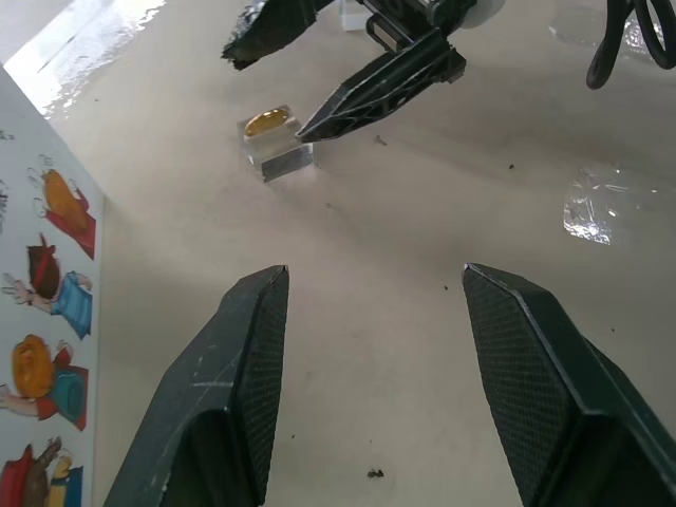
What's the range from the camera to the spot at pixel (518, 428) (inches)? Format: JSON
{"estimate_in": 2.9}
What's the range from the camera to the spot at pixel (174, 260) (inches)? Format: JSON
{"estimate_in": 7.9}
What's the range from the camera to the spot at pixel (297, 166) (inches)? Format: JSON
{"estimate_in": 8.9}
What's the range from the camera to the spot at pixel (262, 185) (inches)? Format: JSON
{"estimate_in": 8.7}
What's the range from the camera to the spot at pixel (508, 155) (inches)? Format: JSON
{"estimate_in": 9.4}
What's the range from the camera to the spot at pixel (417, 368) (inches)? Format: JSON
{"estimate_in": 7.1}
